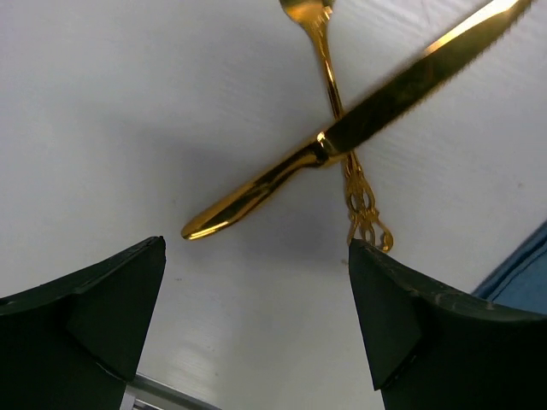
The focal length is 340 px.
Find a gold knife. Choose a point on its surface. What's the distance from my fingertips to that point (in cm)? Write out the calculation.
Where the fingertips would meet: at (254, 246), depth ≈ 14.9 cm
Gold knife: at (449, 55), depth ≈ 14.6 cm
Forward = object depth - fingertip depth = 14.6 - 14.9 = -0.3 cm
Right of the fingertips ≈ 8.5 cm
Down from the fingertips ≈ -8.4 cm
Straight-line distance = sqrt(forward^2 + right^2 + down^2) = sqrt((-0.3)^2 + 8.5^2 + (-8.4)^2) = 12.0 cm
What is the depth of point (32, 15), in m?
0.18
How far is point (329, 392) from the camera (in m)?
0.28
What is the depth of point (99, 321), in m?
0.09
